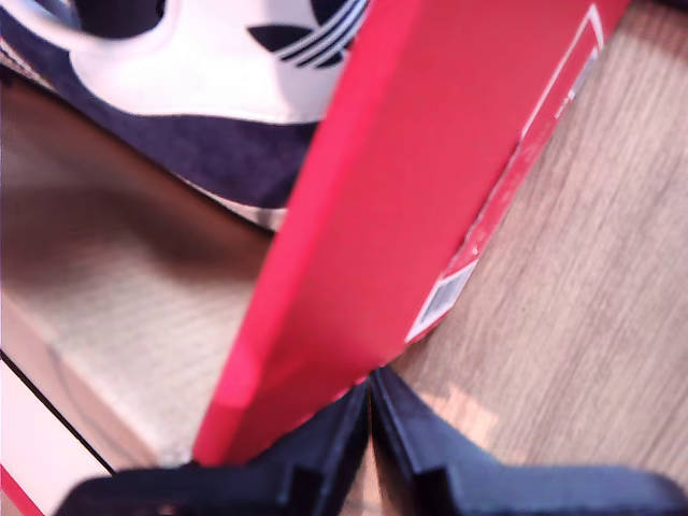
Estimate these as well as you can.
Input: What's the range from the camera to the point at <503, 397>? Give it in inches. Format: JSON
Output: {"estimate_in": 7}
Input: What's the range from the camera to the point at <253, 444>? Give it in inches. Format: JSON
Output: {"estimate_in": 3}
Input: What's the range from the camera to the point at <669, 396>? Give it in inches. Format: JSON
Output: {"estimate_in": 6}
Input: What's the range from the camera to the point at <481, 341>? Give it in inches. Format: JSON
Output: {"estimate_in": 7}
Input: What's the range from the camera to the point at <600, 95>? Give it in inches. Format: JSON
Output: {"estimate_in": 6}
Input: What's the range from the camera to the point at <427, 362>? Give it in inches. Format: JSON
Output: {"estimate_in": 7}
